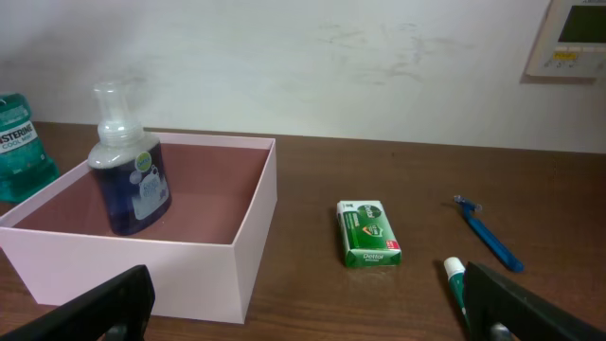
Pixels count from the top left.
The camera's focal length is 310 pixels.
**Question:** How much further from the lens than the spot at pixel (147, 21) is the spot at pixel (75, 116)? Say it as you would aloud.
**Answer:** Four inches

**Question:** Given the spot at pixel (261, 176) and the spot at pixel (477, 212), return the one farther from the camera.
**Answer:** The spot at pixel (477, 212)

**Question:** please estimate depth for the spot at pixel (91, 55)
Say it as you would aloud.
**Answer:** Twenty-three inches

